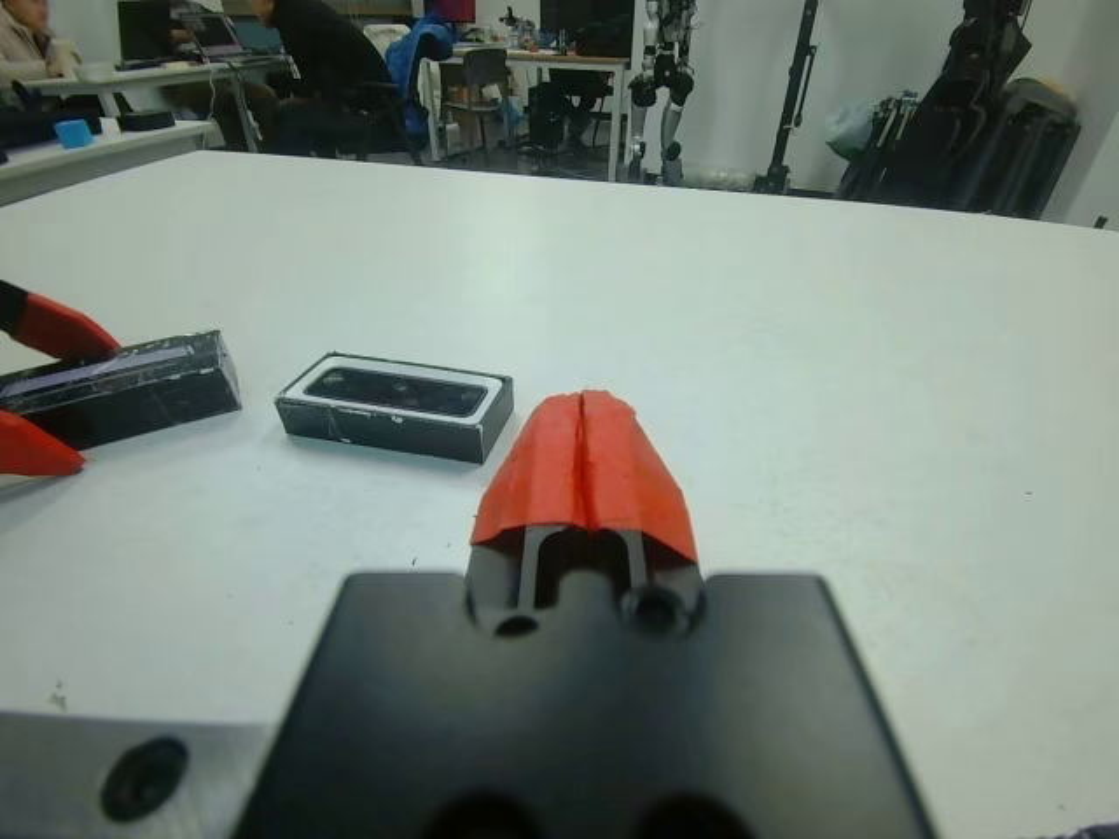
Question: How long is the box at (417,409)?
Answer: It's 10.7 centimetres long.

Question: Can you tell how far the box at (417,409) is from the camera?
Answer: Somewhere near 24.1 centimetres.

